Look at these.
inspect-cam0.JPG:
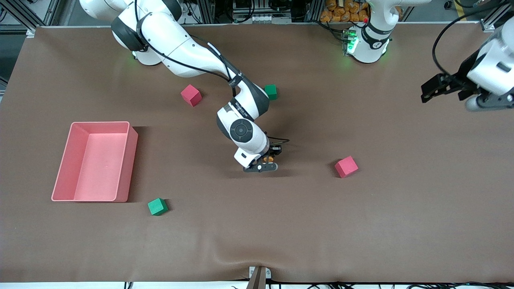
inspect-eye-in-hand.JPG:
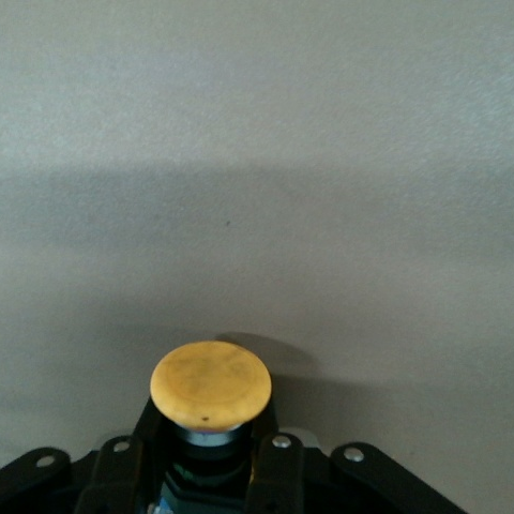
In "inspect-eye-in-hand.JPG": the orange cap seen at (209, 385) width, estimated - 4 cm
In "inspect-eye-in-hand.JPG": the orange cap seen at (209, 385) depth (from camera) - 13 cm
